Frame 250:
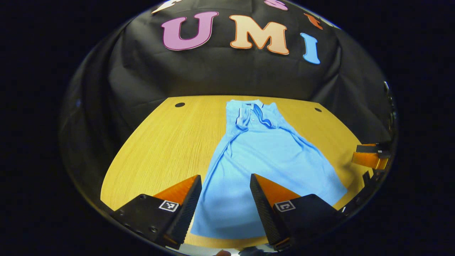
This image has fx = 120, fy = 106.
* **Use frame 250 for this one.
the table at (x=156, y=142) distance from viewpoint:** 32.4cm
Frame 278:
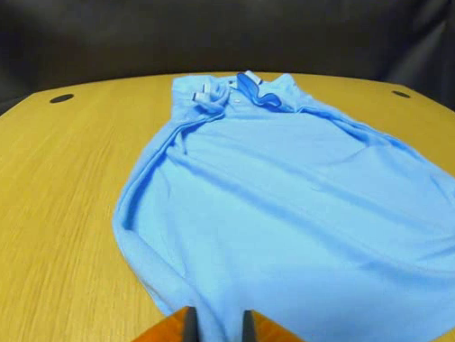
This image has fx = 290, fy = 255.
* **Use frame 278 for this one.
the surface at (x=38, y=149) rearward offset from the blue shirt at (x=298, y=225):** 11.9cm
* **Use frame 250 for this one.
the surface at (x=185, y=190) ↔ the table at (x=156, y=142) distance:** 29.8cm
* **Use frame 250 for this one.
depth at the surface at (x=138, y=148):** 29.2cm
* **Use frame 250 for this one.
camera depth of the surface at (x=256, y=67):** 51.7cm
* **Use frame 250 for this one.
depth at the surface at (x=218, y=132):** 37.4cm
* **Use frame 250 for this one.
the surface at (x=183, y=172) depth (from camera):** 24.8cm
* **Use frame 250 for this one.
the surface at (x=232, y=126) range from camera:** 38.3cm
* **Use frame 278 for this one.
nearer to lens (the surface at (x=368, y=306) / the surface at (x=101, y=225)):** the surface at (x=368, y=306)
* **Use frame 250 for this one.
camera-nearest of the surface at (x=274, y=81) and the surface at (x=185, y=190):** the surface at (x=185, y=190)
